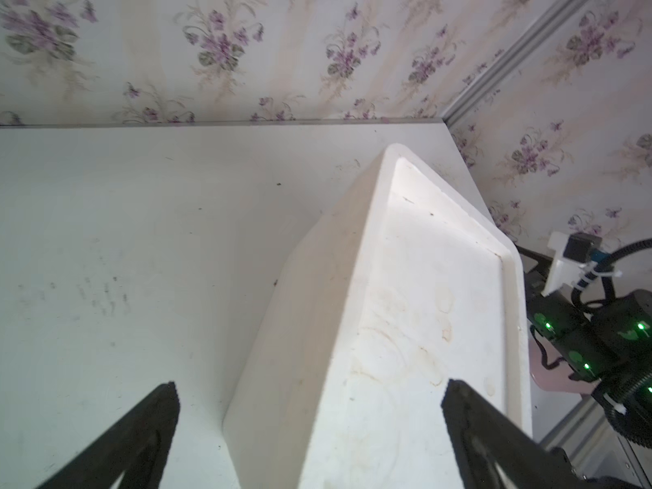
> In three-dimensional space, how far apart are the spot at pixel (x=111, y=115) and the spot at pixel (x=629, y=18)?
Around 37.2 inches, point to point.
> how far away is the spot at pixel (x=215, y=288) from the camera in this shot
The camera is 15.8 inches from the spot at pixel (x=215, y=288).
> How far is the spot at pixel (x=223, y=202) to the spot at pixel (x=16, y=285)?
It's about 10.5 inches.
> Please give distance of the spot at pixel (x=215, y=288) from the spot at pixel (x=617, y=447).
Approximately 35.7 inches.
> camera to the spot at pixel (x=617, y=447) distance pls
25.0 inches or so.
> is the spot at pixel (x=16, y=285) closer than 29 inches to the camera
Yes
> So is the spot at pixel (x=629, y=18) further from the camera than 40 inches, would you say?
No
